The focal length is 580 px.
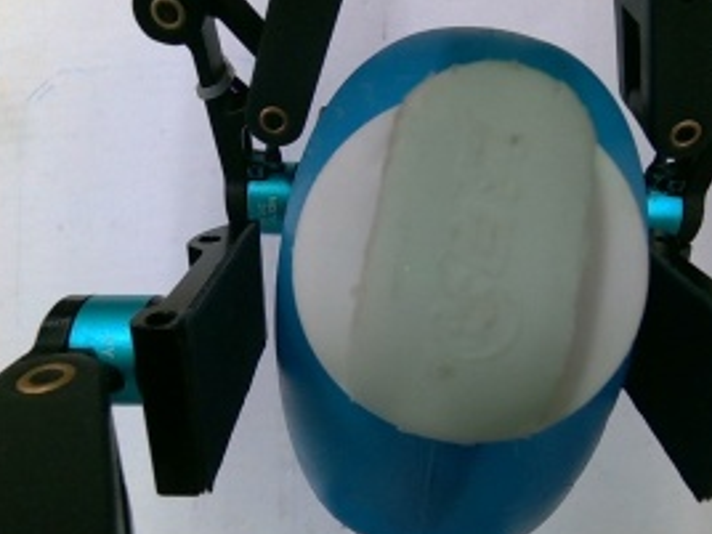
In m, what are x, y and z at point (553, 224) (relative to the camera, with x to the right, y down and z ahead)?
(0.024, -0.005, 0.069)

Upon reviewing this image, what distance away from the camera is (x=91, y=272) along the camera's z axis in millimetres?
375

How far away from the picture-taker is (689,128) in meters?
0.099

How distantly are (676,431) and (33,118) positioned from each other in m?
0.415

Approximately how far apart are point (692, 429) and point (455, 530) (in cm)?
4.0

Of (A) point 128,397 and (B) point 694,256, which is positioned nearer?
(A) point 128,397

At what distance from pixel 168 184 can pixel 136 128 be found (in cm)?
4.3

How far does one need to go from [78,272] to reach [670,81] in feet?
1.201

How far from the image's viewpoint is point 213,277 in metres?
0.087

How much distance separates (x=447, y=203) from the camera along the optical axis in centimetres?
6.4

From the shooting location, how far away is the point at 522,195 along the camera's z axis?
6.8cm

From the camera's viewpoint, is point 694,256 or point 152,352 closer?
point 152,352

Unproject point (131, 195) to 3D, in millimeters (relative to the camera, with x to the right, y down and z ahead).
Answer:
(-143, -46, 373)

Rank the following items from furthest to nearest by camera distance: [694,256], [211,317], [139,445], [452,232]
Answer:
[139,445] > [694,256] > [211,317] > [452,232]

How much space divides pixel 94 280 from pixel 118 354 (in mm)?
322

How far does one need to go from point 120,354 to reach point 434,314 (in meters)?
0.044

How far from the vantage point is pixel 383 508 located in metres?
0.094

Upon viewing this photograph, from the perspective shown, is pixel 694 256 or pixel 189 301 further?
pixel 694 256

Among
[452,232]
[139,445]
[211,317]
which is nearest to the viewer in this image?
[452,232]

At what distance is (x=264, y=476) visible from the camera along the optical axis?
0.356 meters

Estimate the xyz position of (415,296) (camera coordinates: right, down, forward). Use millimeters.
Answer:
(7, 3, 67)

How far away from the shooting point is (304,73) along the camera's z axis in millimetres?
96

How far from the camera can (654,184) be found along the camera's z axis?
4.14 inches
